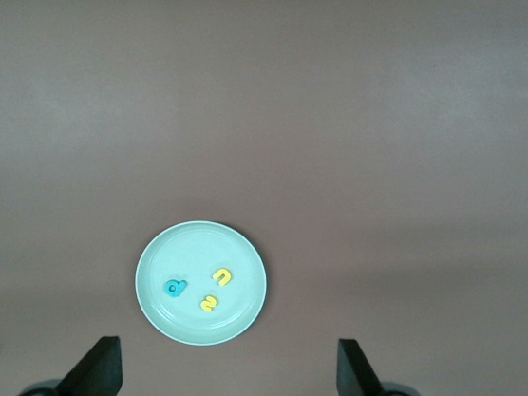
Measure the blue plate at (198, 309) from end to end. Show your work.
Actual size ≈ 19.8 cm
Opposite edges: (136, 283), (266, 283)
Apparent size = 266 - 136 = 130 px
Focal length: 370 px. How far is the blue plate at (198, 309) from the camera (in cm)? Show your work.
Distance from the camera = focal length * actual size / apparent size = 370 * 19.8 / 130 = 56.4 cm
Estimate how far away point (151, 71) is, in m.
0.53
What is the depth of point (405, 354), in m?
0.60
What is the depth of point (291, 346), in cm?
60.0
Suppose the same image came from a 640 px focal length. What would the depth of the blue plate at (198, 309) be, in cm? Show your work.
Distance from the camera = focal length * actual size / apparent size = 640 * 19.8 / 130 = 97.5 cm
